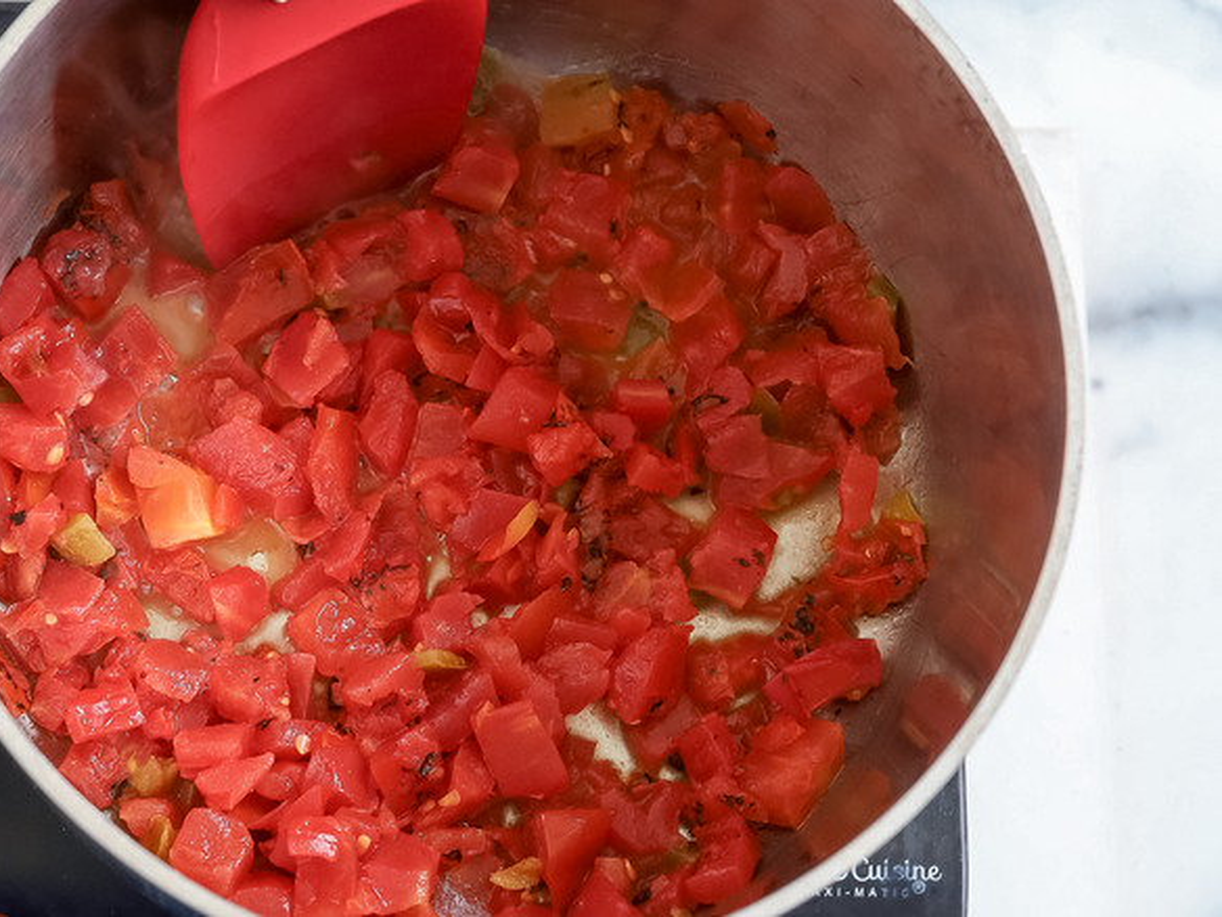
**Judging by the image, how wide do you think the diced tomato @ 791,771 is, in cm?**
About 1.5 centimeters across.

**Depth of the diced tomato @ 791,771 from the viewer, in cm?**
32.3 centimeters, roughly.

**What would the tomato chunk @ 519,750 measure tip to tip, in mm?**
19 millimeters.

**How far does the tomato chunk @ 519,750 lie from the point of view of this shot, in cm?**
32.2 centimeters or so.

